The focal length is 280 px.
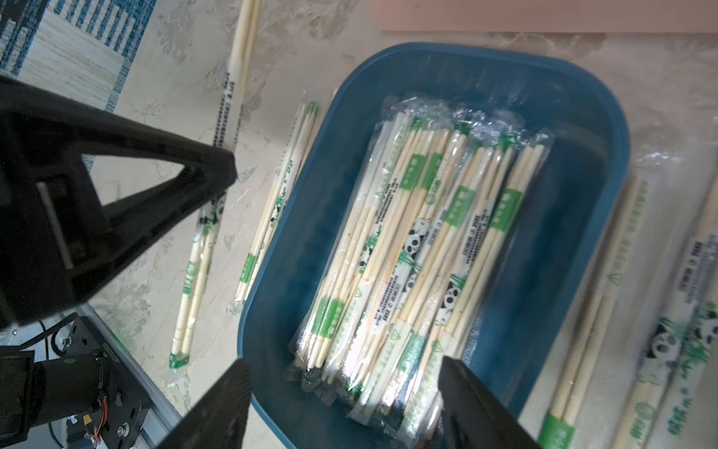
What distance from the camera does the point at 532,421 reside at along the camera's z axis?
0.179 metres

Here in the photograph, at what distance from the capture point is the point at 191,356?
30.2 cm

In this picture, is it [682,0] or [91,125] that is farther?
[682,0]

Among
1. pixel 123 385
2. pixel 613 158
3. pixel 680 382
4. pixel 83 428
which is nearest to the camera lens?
pixel 613 158

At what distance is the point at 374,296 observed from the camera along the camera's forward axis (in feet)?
0.718

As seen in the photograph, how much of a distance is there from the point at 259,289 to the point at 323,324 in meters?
0.056

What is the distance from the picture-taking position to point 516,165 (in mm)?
197

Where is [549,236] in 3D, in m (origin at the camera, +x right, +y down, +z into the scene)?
(0.121, 0.007, 0.188)

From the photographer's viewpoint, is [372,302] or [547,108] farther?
[372,302]

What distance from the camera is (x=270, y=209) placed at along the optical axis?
0.291 meters

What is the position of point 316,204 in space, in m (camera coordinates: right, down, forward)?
(-0.033, -0.015, 0.219)

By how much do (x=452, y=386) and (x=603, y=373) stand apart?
0.137 m

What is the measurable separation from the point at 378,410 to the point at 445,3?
0.282 m

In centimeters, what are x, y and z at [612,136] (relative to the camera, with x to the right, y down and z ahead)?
(11.5, -3.7, 13.4)

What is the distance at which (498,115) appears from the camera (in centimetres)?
19.8

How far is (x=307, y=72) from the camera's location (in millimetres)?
306

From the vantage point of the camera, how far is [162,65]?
43.2 cm

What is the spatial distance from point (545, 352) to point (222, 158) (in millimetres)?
165

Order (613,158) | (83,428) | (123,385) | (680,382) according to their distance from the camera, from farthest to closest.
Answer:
(83,428) > (123,385) > (680,382) > (613,158)

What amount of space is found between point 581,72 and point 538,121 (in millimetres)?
44

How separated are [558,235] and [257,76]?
33.9 cm

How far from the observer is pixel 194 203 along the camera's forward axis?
12.2cm

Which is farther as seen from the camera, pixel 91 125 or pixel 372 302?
pixel 372 302
